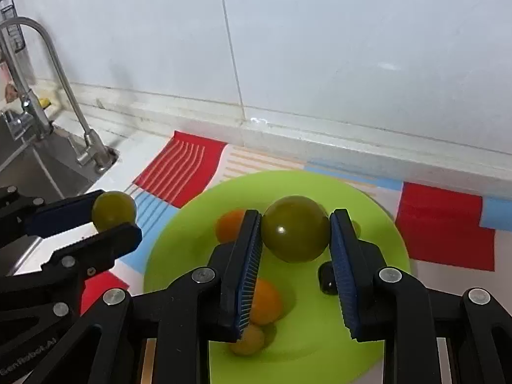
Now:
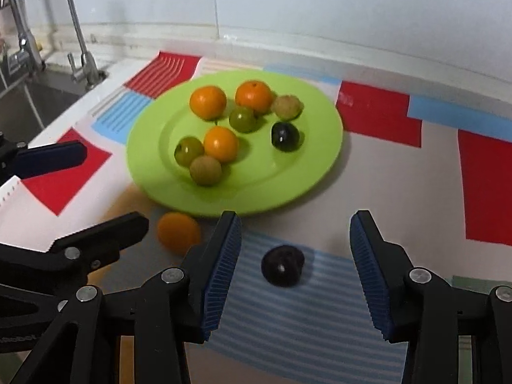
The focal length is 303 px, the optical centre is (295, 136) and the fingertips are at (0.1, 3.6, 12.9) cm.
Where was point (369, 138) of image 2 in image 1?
[437, 265]
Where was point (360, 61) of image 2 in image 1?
[426, 158]
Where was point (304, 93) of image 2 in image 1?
[358, 204]
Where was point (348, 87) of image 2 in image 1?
[411, 191]
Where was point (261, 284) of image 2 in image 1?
out of view
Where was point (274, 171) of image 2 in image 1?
[323, 336]
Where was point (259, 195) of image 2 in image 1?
[309, 375]
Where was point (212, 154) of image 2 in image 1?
[252, 320]
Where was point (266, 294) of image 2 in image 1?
out of view
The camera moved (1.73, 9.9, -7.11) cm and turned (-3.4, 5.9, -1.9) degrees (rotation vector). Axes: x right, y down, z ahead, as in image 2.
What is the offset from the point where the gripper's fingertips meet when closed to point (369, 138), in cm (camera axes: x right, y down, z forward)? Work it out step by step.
Same point in image 1: (437, 265)
Lens distortion: too large to triangulate
Depth ≈ 30.8 cm
Right of the camera ≈ 7.7 cm
Down from the camera ≈ 0.2 cm
From the fingertips = (right, down, depth) - fingertips = (7.7, 0.2, 30.8) - (0.1, 3.6, 12.9) = (7.6, -3.4, 17.9) cm
Would closing now pinch that exact spot? no
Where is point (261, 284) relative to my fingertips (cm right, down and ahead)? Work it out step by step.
Same point in image 1: out of view, so can't triangulate
Depth ≈ 19.0 cm
Right of the camera ≈ -2.3 cm
Down from the camera ≈ 10.2 cm
From the fingertips = (right, down, depth) - fingertips = (-2.3, 10.2, 19.0) - (0.1, 3.6, 12.9) = (-2.4, 6.6, 6.1) cm
Would closing now pinch that exact spot? no
